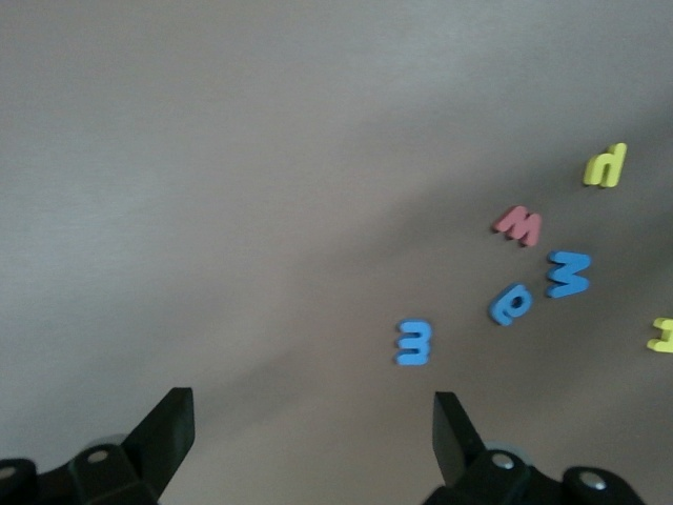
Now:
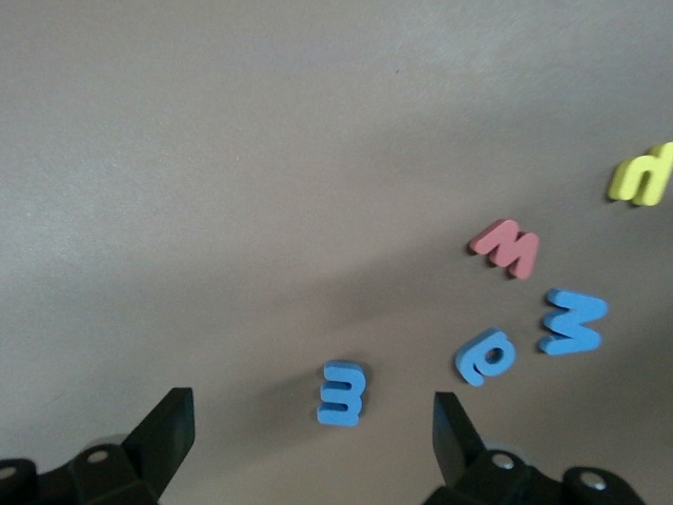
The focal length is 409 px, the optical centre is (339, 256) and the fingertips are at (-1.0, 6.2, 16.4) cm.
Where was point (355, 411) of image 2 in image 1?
[425, 353]
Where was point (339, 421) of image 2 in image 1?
[413, 362]
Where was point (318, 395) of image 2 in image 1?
[396, 345]
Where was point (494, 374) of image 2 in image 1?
[518, 315]
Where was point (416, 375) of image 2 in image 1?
[464, 321]
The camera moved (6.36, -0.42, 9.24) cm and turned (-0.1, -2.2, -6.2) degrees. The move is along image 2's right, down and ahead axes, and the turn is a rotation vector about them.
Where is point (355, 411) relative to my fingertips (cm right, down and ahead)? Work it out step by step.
Match in image 1: (425, 353)
Lens distortion: small
Without the rotation = (425, 353) rotated by (0.1, 2.2, 6.2) degrees = (430, 363)
Shift in x = 430 - 355 = 75 px
Pixels from centre = 430 - 339 = 91 px
Depth = (focal length × move right - pixels from centre × move ahead) / shift = (409 × 6.36 - 91 × 9.24) / 75 = (2601.24 - 840.84) / 75 = 1760.4 / 75 = 23.5 cm
Right of the camera = (x - centre x) × depth / focal length = (355 - 339) × 23.5 / 409 = 0.9 cm
Down from the camera = (y - centre y) × depth / focal length = (411 - 256) × 23.5 / 409 = 8.9 cm
From the fingertips = (right, down, depth) - fingertips = (0.9, 8.9, 23.5) - (-1.0, 6.2, 16.4) = (1.9, 2.7, 7.1) cm
Would the fingertips close on that exact spot? no
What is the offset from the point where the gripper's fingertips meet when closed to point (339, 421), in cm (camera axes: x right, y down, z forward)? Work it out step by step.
Match in image 1: (413, 362)
Lens distortion: small
Without the rotation = (413, 362) rotated by (0.1, 2.2, 6.2) degrees = (417, 370)
Shift in x = 417 - 339 = 78 px
Pixels from centre = 417 - 339 = 78 px
Depth = (focal length × move right - pixels from centre × move ahead) / shift = (409 × 6.36 - 78 × 9.24) / 78 = (2601.24 - 720.72) / 78 = 1880.52 / 78 = 24.1 cm
Right of the camera = (x - centre x) × depth / focal length = (339 - 339) × 24.1 / 409 = 0.0 cm
Down from the camera = (y - centre y) × depth / focal length = (421 - 256) × 24.1 / 409 = 9.7 cm
From the fingertips = (right, down, depth) - fingertips = (0.0, 9.7, 24.1) - (-1.0, 6.2, 16.4) = (1.0, 3.5, 7.7) cm
Would the fingertips close on that exact spot? no
